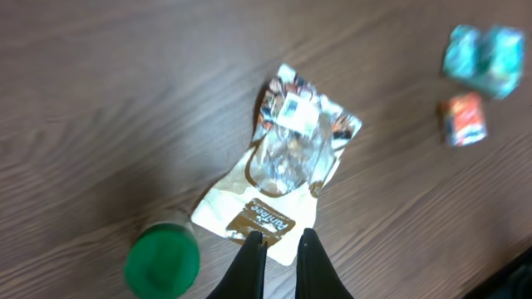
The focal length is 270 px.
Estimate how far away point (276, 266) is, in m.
0.362
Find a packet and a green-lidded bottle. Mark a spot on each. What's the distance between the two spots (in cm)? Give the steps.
Packet: pixel (261, 199), depth ~ 31.7 cm
Green-lidded bottle: pixel (161, 269), depth ~ 24.1 cm
Offset across the image ~ 10.1 cm
Depth offset = 31.7 - 24.1 = 7.6 cm
Total distance = sqrt(offset across the image**2 + depth offset**2) = sqrt(10.1**2 + 7.6**2) = 12.6 cm
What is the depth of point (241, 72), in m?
0.345
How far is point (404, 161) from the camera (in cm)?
41.7
